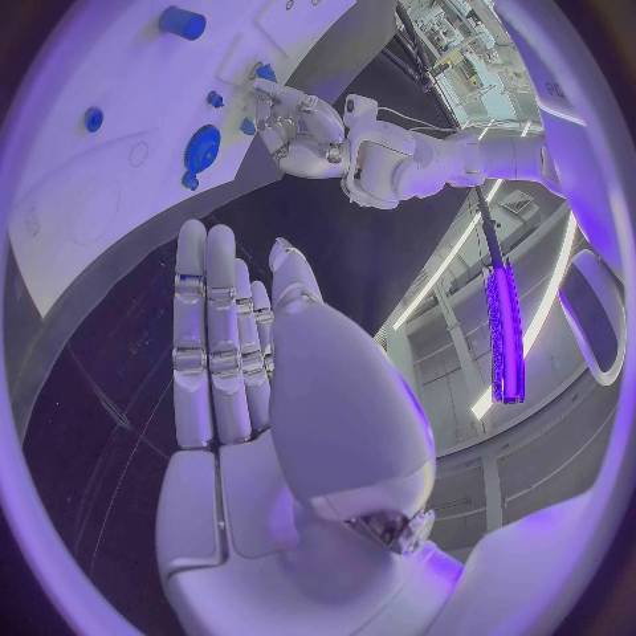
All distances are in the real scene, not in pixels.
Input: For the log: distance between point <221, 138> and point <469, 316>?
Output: 3243 millimeters
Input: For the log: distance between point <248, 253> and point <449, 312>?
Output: 2545 millimeters
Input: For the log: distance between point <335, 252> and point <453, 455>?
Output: 1883 millimeters
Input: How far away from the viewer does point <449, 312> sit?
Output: 2066 millimeters
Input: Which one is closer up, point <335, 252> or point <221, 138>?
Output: Point <221, 138>
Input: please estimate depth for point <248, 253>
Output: 1012 millimeters
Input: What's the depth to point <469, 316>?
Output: 2148 millimeters
